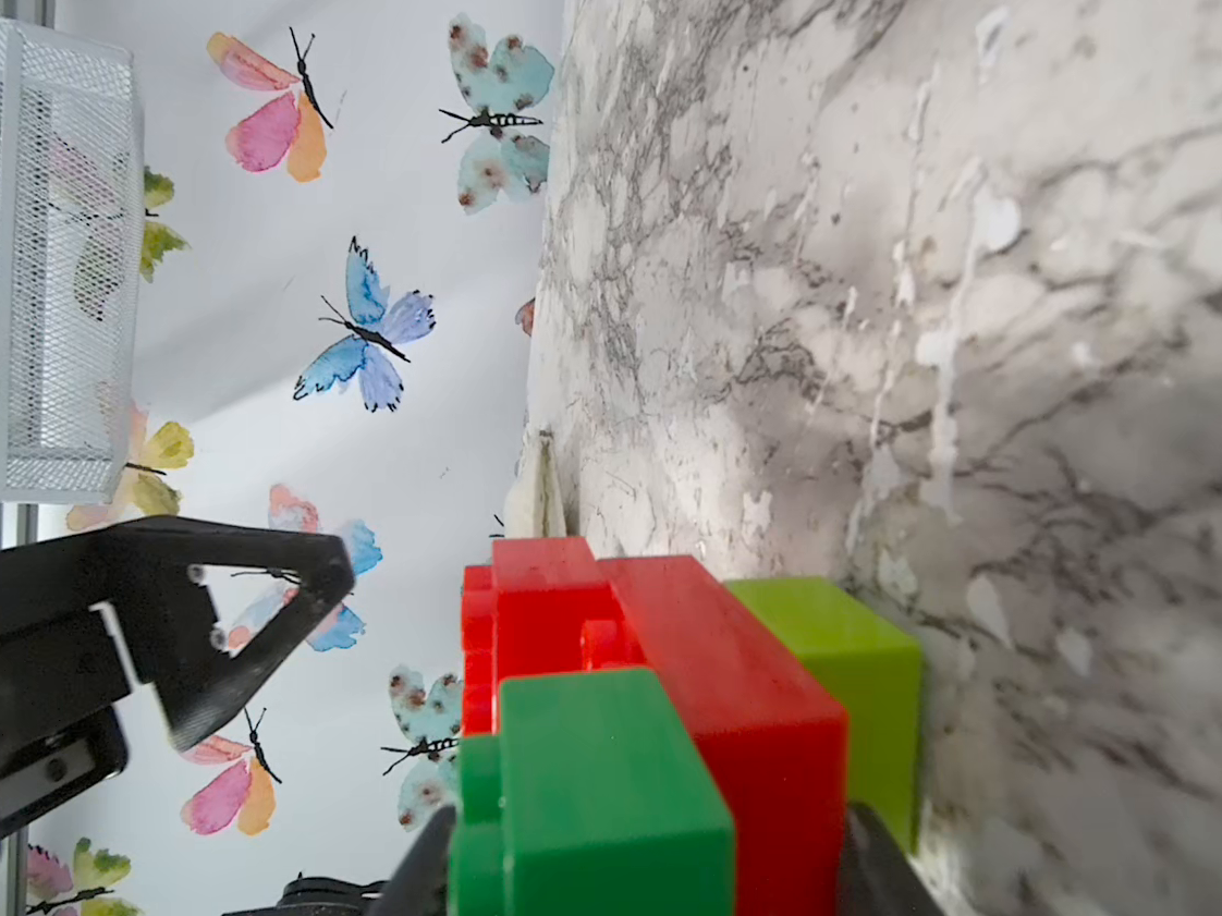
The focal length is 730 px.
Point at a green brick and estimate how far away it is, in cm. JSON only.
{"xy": [589, 859], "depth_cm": 6.1}
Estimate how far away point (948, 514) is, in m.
0.103
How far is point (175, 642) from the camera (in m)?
0.196
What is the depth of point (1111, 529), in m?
0.079
